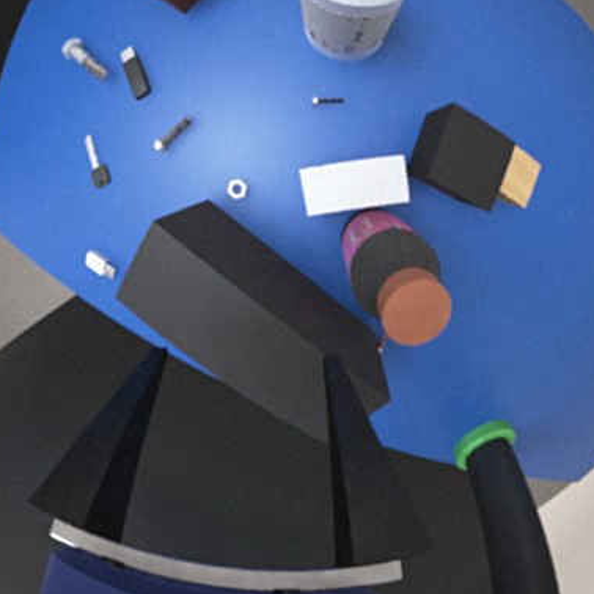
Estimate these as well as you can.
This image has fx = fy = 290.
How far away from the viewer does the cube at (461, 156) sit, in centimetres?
14.1cm from the camera.

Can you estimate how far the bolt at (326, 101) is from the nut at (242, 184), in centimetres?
Somewhere around 8.7cm.

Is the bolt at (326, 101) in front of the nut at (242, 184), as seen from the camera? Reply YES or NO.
YES

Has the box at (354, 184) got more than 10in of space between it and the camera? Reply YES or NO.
NO

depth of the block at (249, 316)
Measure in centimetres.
Its depth is about 15.8cm.

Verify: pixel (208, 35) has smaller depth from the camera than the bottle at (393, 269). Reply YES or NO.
NO

